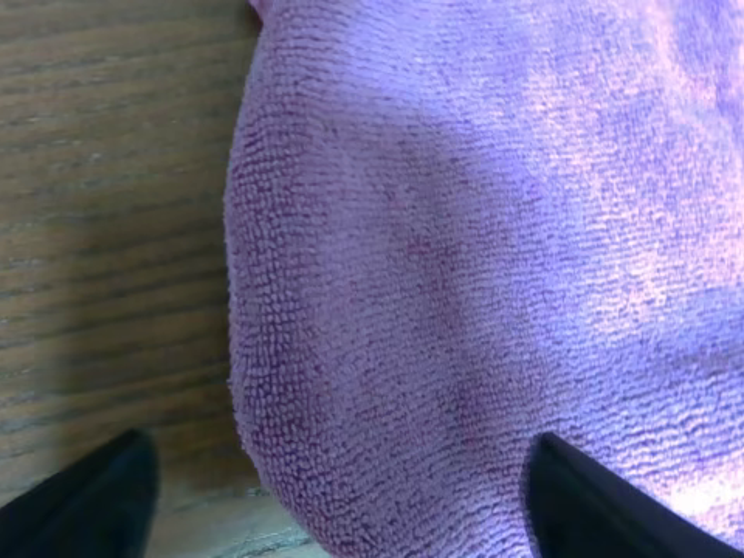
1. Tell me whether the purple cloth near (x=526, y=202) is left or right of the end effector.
right
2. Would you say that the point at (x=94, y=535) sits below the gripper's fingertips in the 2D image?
yes
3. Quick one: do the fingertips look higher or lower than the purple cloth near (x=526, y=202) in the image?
lower
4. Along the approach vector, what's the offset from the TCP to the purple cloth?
0.044 metres
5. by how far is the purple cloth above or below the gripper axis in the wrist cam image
up by 0.036 metres
